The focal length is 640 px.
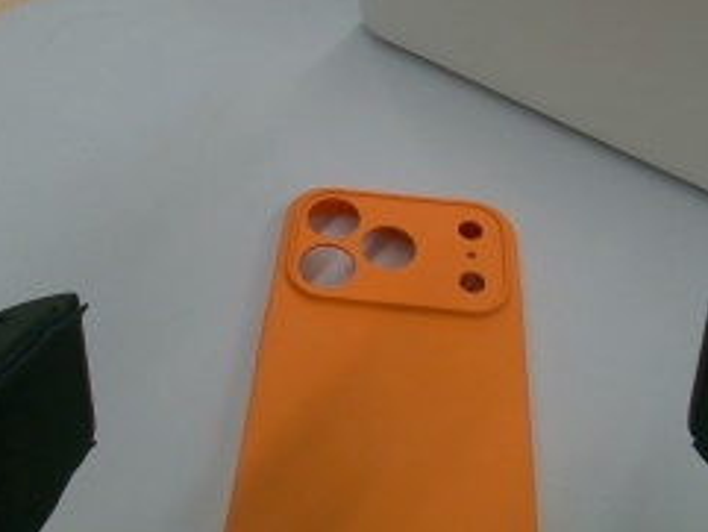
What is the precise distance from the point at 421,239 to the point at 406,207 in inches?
0.55

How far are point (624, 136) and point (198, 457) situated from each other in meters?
0.185

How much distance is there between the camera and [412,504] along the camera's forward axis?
0.155m

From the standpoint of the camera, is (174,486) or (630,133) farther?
(630,133)

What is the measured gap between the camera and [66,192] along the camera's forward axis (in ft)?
0.724

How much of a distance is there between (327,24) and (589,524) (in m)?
0.224

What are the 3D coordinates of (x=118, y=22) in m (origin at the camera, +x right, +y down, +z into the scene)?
(-0.104, -0.108, 0.279)

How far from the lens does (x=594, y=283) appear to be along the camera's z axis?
212 millimetres

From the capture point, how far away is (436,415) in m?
0.169

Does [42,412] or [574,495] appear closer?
[42,412]

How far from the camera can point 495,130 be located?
251 mm

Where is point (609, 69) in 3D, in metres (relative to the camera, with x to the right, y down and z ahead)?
(0.087, -0.067, 0.223)

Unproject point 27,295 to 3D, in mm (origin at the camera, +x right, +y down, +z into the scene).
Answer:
(-102, 9, 195)

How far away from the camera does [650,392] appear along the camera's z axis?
0.190 meters

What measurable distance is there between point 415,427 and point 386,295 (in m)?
0.040

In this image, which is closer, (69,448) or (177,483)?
(69,448)

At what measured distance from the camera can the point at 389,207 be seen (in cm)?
20.8

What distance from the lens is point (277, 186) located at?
0.747ft

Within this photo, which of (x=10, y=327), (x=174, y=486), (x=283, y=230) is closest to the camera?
(x=10, y=327)

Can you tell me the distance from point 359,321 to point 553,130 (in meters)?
0.124

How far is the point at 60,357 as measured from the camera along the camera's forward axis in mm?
78

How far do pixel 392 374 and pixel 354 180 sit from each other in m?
0.084

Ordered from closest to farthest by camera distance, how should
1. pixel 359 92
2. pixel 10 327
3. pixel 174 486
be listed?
pixel 10 327, pixel 174 486, pixel 359 92
